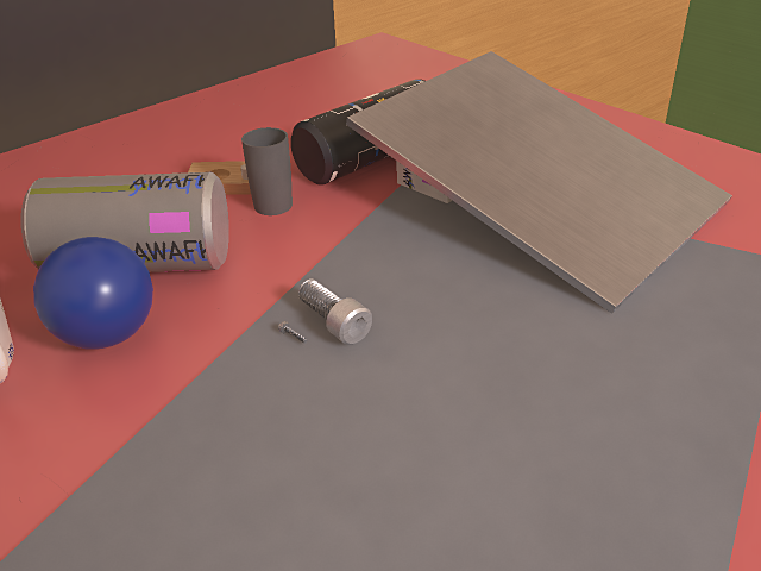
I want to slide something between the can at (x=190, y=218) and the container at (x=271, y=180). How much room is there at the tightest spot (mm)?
35 millimeters.
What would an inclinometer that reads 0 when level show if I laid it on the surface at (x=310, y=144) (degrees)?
89 degrees.
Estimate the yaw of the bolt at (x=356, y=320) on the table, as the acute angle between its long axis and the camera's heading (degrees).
38 degrees.
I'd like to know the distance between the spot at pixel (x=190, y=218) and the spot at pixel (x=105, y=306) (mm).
87 millimeters.
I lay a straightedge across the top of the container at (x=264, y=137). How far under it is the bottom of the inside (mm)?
56 millimeters.
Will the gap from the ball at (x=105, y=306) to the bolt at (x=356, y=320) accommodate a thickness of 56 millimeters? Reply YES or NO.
YES.
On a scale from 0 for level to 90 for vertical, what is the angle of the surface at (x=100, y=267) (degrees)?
35 degrees.
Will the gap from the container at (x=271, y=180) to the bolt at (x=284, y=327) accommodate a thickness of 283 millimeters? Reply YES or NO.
NO.
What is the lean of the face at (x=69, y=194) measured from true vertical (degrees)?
69 degrees.
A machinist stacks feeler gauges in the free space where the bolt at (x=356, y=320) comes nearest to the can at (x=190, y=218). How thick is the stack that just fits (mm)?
65 millimeters.
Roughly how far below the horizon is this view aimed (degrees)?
36 degrees.
